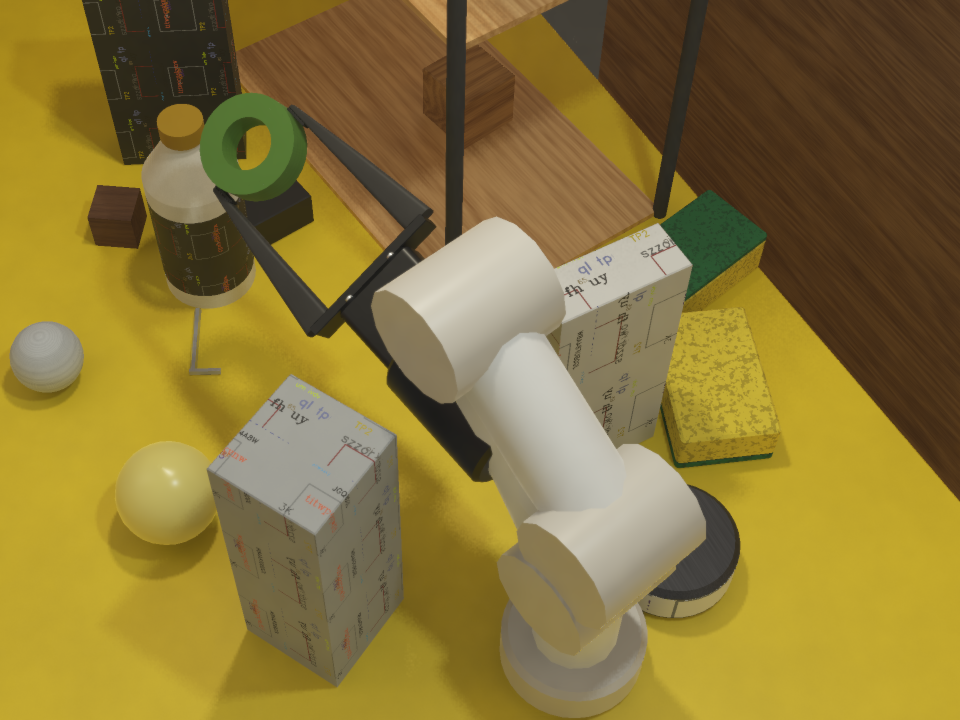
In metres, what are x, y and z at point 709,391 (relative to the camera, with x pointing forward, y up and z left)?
(0.994, -0.021, -0.156)

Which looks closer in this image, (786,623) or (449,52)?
(449,52)

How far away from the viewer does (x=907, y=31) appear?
1.269 m

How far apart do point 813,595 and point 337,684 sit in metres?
0.312

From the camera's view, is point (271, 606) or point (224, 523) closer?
point (224, 523)

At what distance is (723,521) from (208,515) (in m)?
0.330

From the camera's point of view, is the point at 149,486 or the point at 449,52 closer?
the point at 449,52

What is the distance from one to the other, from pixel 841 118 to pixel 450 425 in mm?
773

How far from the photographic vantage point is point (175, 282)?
1.054 meters

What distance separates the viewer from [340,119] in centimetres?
117.3

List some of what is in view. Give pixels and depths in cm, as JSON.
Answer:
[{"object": "bottle", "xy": [193, 217], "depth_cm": 98.4}, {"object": "ball", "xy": [165, 493], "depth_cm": 90.8}]

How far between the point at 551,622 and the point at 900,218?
0.739 m

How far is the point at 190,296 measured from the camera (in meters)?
1.059

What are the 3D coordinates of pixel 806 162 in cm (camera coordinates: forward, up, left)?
(149.0, 20.2, -33.4)

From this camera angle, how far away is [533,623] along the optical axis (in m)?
0.831

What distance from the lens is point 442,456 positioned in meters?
1.001

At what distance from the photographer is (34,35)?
122.7cm

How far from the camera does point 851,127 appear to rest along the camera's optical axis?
1.398 m
